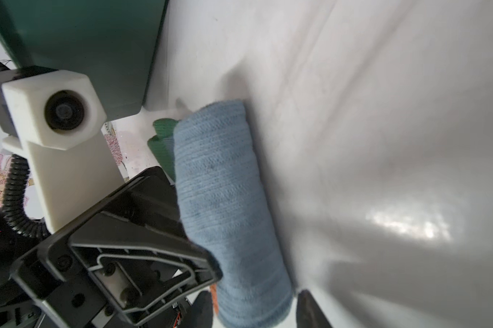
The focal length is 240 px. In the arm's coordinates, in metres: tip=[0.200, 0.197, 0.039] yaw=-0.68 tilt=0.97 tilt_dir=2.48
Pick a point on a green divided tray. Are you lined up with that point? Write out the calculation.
Green divided tray: pixel (76, 14)
Going straight down, the gripper lands at: (266, 292)
Offset right in the image ≈ -0.119 m
Offset up in the image ≈ 0.094 m
Image right, in the arm's axes = (cos(yaw), sin(yaw)) = (cos(-0.68), sin(-0.68)) = (0.778, -0.629)
Image up, in the arm's axes = (-sin(yaw), cos(yaw)) = (0.629, 0.778)
Move = offset right * image right + offset up * image up = -0.119 * (0.778, -0.629) + 0.094 * (0.629, 0.778) = (-0.033, 0.148) m
Target = tip + move = (0.200, 0.197) + (-0.033, 0.148) = (0.167, 0.345) m
Length of the move = sqrt((-0.033)^2 + 0.148^2) = 0.152 m
Lined up (within 0.02 m)? 0.152 >= 0.02, so no
